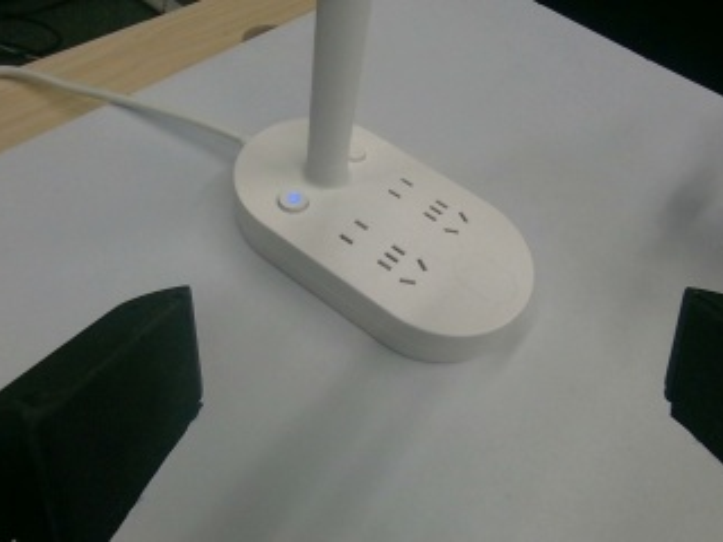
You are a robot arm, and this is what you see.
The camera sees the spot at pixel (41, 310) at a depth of 24 centimetres.
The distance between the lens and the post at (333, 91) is 22 centimetres.
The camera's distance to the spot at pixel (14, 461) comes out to 6 centimetres.
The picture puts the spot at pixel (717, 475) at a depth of 24 centimetres.
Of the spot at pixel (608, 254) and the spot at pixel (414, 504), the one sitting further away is the spot at pixel (608, 254).
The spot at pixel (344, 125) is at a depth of 24 centimetres.
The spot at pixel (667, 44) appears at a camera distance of 57 centimetres.
